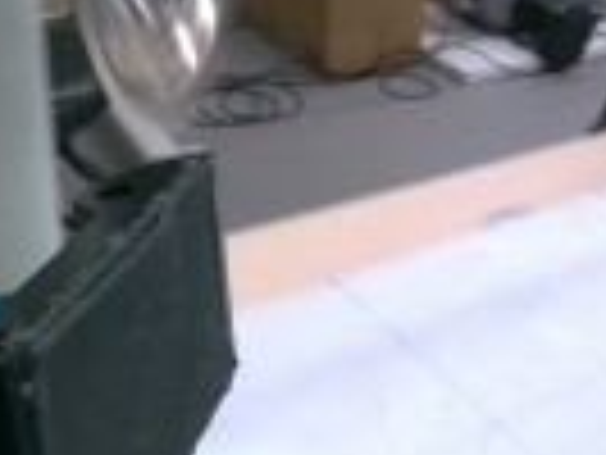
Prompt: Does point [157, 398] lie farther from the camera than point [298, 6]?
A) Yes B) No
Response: B) No

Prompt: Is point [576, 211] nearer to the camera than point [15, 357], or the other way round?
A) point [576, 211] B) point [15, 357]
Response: B) point [15, 357]

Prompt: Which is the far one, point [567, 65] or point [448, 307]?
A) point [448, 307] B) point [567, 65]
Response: B) point [567, 65]

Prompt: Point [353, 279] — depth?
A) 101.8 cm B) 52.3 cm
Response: B) 52.3 cm

